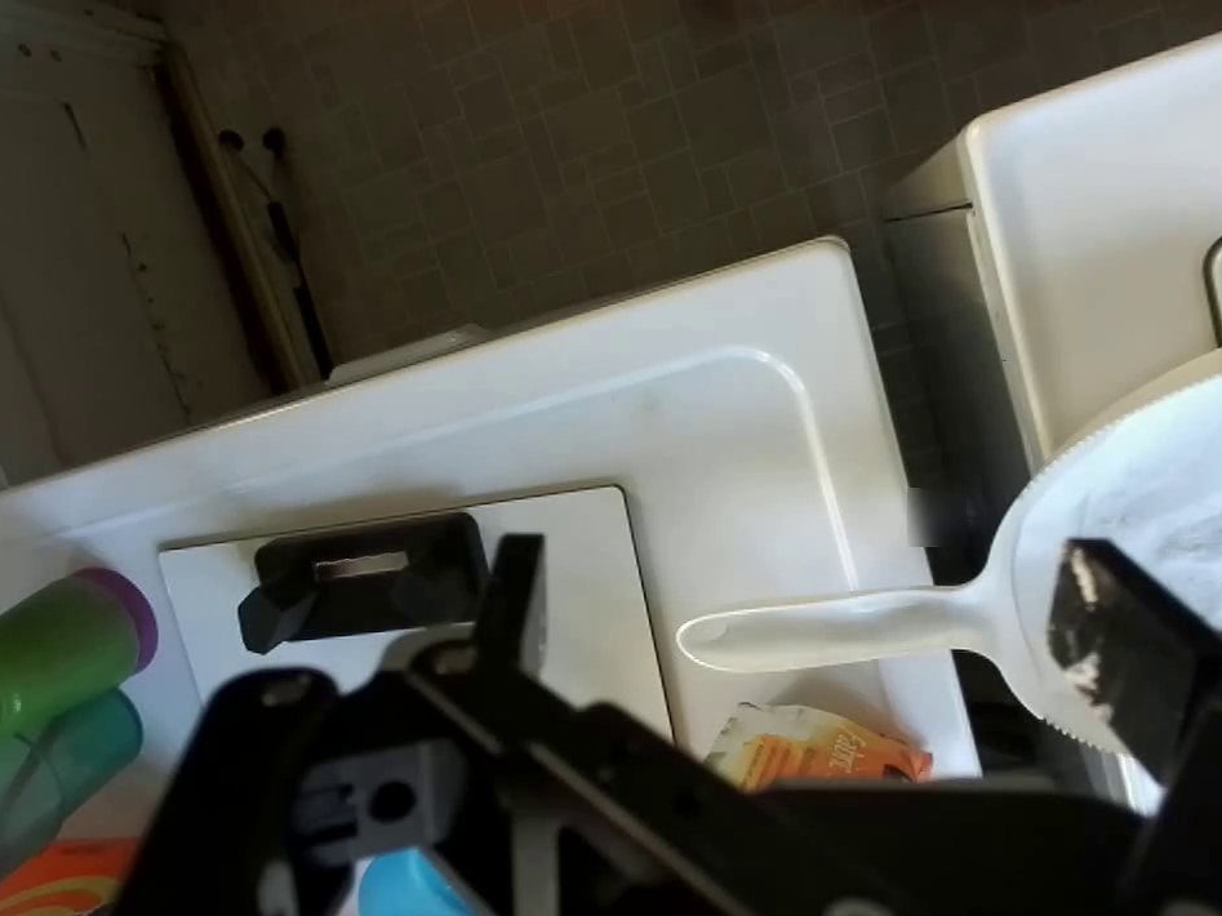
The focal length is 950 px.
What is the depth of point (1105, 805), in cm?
9.4
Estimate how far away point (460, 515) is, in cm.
52.8
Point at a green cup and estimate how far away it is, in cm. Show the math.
Position in the image: (44, 653)
Edges: (15, 604), (70, 707)
Size in pixels = sqrt((70 - 15)**2 + (707 - 604)**2) = 117 px
True size ~ 6.9 cm
Distance from the camera = focal length * true size / size in pixels = 950 * 6.9 / 117 = 56.0 cm
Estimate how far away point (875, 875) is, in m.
0.075
